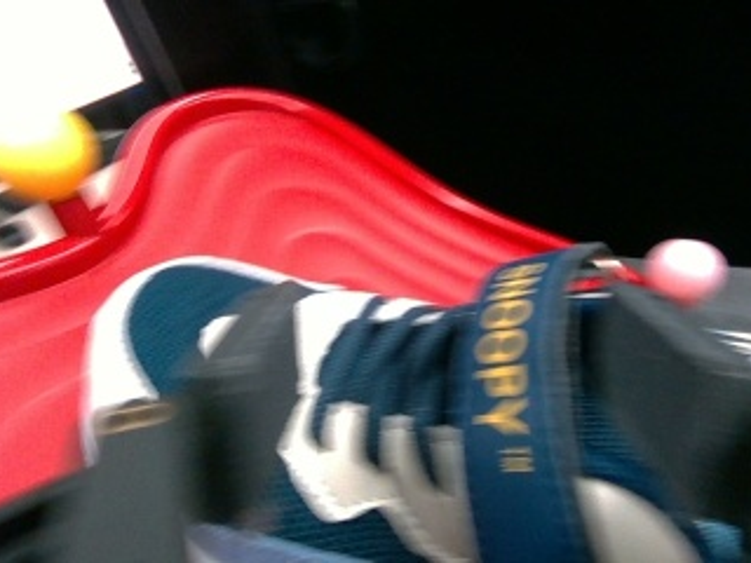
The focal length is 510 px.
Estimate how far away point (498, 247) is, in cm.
27.6
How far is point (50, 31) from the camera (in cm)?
142.2
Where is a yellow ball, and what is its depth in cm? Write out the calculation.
Location: (34, 153)
Edge pixels: (30, 126), (41, 200)
Size in the image = √((41 - 30)² + (200 - 126)²) = 75 px
Real size ≈ 2.4 cm
Distance = focal length × real size / size in the image = 510 × 2.4 / 75 = 16.3 cm
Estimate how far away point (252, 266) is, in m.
0.212
